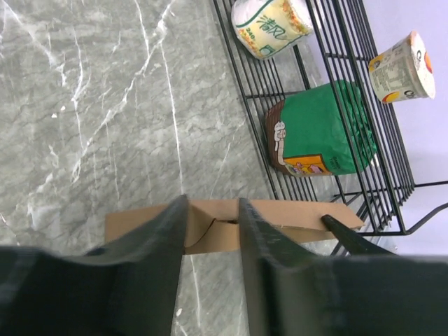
1. Want the green packet at pixel (306, 138) closer to the image centre? Push it from which side, right or left? Return JSON.
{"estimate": "right"}
2. Hit the green packet at pixel (306, 138) sideways toward the farthest side edge of the frame. Which way is that, left or right? Return JSON.
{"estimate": "left"}
